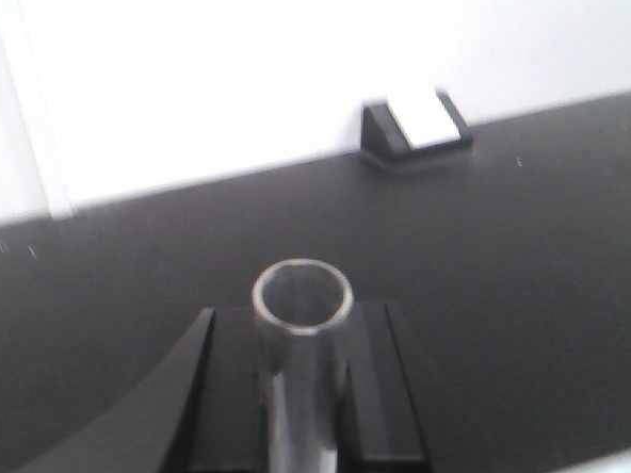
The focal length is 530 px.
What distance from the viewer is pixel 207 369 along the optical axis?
94 mm

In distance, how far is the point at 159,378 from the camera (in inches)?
3.49

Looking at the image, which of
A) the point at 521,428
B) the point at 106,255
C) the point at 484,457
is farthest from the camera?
the point at 106,255

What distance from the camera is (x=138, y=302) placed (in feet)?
1.60

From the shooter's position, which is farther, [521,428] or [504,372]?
[504,372]

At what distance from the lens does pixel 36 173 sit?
59.4 cm

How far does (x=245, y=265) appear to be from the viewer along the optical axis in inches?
21.23

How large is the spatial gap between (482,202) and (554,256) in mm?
124

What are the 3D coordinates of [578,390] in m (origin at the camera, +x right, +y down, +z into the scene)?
(0.196, 0.115, 0.409)

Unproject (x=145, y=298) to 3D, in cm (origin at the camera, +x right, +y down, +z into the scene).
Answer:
(-16.0, 5.9, 49.3)

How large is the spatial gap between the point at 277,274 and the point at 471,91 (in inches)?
32.88

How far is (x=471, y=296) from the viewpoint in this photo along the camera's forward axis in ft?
1.65

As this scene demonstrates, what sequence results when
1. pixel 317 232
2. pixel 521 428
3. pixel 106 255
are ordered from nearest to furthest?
1. pixel 521 428
2. pixel 106 255
3. pixel 317 232

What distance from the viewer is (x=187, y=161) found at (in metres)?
0.68

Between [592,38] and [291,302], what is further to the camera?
[592,38]

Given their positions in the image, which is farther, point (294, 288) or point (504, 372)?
point (504, 372)

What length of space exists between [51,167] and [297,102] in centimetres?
32.2

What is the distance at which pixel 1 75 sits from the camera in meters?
0.53

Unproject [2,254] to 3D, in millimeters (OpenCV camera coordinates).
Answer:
(-332, 19, 552)

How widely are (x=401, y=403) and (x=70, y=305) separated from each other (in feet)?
1.53

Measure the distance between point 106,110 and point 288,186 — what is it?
0.24 meters

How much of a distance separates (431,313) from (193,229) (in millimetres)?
280

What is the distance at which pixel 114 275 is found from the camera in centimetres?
52.3
